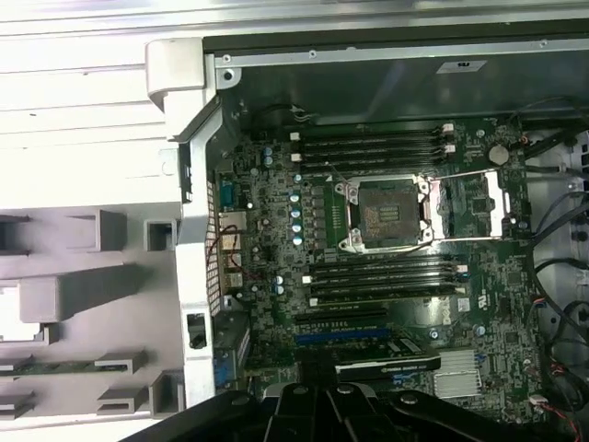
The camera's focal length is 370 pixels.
How much distance separates the camera from the spot at [22, 106]?
I'd estimate 374 mm.
how far the spot at [254, 176] from the spot at [271, 20]
Approximately 171 mm.
Guess how far the spot at [266, 133] is from the lens.
About 363 mm.
Camera-to-spot at [254, 176] range?
Close to 359 mm.
How far from the camera would you say the spot at [130, 380] is?
That's 360 mm.
